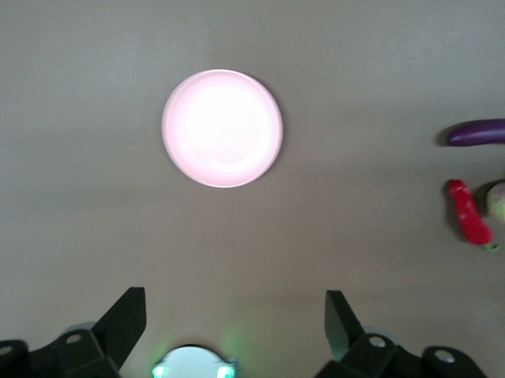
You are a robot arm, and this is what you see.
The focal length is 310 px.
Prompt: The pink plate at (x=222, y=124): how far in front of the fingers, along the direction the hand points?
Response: roughly 38.1 centimeters

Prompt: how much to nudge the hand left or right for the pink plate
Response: left 4.7 centimeters

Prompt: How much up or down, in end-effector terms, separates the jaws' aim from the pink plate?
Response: up 14.8 centimeters

